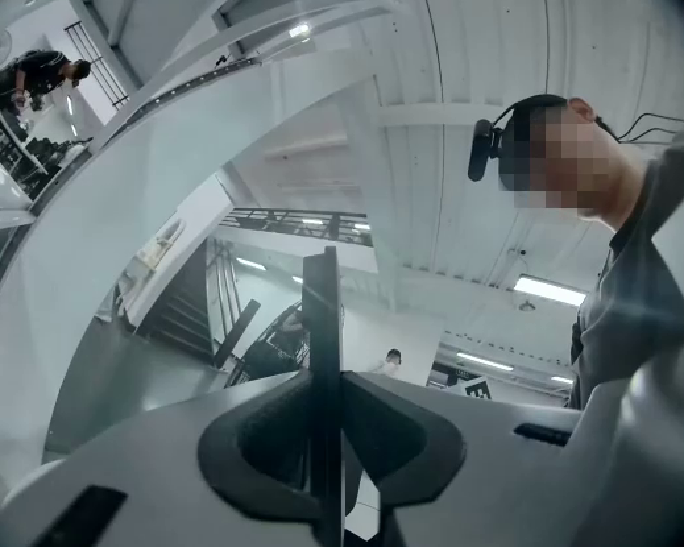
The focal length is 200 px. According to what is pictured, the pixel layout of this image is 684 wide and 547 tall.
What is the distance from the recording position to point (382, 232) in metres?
2.15

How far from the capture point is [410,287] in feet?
9.98

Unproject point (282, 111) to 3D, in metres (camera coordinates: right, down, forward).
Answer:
(-0.202, -0.587, 0.577)

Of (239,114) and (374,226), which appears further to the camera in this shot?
(374,226)

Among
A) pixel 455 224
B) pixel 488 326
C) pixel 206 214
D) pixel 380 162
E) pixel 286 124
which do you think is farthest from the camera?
pixel 286 124

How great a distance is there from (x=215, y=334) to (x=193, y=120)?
351.5 centimetres

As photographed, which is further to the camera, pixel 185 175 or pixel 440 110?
pixel 440 110

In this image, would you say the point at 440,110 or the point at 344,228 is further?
the point at 344,228

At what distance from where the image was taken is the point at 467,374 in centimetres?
428.9

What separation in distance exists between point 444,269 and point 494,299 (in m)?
0.89

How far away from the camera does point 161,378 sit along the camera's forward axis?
169.4 cm

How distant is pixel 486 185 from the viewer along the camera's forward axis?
1406mm

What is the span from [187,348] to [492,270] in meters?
4.07

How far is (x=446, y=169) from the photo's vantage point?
1.48 m

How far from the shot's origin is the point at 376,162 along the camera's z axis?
4.967 ft

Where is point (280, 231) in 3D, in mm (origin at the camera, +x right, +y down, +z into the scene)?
(-1357, -934, 4187)

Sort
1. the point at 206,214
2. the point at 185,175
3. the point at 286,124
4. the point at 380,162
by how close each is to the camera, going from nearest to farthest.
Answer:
the point at 185,175, the point at 380,162, the point at 206,214, the point at 286,124

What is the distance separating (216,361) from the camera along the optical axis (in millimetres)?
2515

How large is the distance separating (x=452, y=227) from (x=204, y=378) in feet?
12.00

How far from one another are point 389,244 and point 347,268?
959mm

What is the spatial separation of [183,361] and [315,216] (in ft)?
11.77

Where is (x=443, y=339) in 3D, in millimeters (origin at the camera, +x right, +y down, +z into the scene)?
(2123, 1366, 3862)

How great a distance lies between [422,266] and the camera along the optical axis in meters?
2.61
